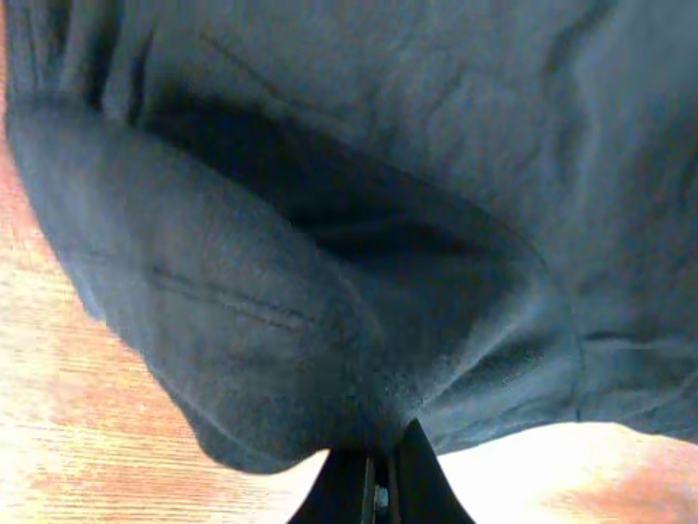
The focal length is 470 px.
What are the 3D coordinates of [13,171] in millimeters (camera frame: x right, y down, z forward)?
(-123, -33, 183)

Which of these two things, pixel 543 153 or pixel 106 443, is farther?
pixel 543 153

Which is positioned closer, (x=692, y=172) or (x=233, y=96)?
(x=233, y=96)

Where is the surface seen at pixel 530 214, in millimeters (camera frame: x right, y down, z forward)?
(92, -24, 234)

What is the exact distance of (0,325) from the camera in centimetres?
18.8

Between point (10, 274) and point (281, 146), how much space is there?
114 mm

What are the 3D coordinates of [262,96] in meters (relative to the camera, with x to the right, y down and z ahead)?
(-0.036, -0.069, 0.200)

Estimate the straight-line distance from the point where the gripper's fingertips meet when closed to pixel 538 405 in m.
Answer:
0.197

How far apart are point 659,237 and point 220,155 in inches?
9.17

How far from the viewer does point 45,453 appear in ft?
0.651

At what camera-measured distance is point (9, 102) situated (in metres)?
0.179

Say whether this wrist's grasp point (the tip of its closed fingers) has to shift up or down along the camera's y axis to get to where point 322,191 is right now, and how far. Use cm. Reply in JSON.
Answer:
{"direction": "up", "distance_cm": 6.5}

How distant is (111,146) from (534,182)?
187 mm

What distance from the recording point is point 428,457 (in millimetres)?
70

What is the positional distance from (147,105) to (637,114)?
0.230 metres

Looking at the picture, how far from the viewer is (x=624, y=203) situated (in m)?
0.241

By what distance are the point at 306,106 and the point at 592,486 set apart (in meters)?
0.288

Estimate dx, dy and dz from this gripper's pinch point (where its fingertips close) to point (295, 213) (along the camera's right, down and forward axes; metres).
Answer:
(-0.029, -0.055, 0.109)

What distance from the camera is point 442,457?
25.4 cm

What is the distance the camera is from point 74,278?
0.621ft

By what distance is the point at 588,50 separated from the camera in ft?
0.713

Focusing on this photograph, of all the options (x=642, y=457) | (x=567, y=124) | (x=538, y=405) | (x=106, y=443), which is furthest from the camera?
(x=642, y=457)

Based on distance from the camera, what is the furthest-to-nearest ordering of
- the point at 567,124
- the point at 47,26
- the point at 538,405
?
the point at 538,405
the point at 567,124
the point at 47,26

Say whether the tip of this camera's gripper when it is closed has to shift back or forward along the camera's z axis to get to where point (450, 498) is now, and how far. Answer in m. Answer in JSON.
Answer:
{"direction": "back", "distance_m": 0.036}

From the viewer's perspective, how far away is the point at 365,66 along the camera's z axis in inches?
7.98

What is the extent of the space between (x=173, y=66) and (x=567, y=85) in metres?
0.177
